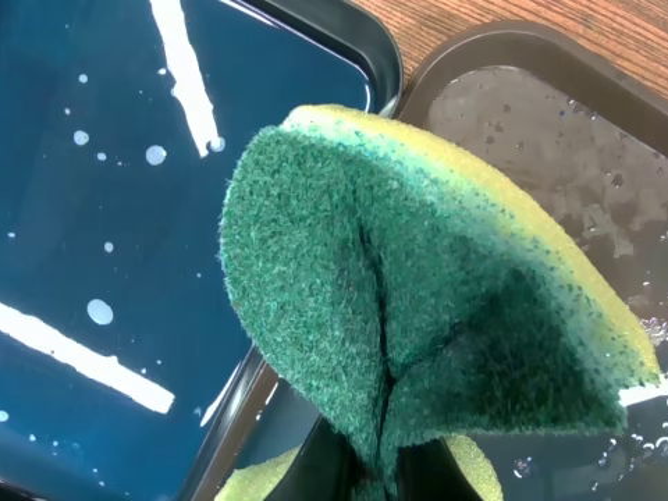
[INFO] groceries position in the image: can't see any groceries
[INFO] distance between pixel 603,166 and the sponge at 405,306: 17.6 cm
